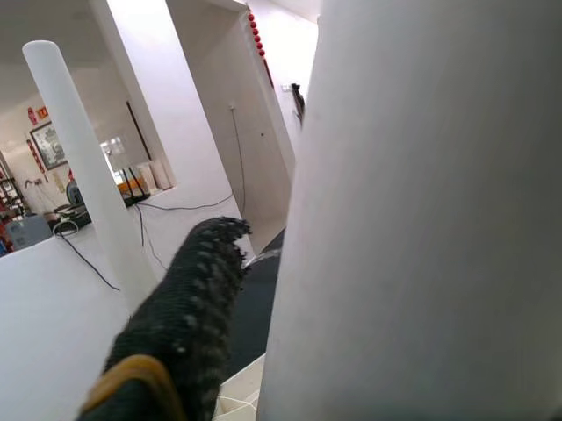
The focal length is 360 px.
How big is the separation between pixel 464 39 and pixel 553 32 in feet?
0.051

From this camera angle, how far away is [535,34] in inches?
2.69

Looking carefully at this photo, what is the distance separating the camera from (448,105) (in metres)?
0.071

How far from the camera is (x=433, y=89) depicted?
72 mm

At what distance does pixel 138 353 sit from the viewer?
2.41 inches

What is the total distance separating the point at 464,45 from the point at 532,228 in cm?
3.9

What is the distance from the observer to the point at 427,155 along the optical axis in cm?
7.1

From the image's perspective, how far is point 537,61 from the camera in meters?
0.068

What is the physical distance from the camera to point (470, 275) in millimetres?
70

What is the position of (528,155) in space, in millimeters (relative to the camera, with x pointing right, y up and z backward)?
(49, 10, -69)

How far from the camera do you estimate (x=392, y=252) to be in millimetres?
71

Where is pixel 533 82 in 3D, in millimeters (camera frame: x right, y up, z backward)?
(50, 24, -68)

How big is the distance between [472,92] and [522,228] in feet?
0.095

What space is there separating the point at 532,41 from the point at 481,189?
0.030 m

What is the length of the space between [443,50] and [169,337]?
7.7 centimetres

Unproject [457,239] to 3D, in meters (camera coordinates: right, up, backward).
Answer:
(0.036, -0.007, -0.071)

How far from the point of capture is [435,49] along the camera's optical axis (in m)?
0.072
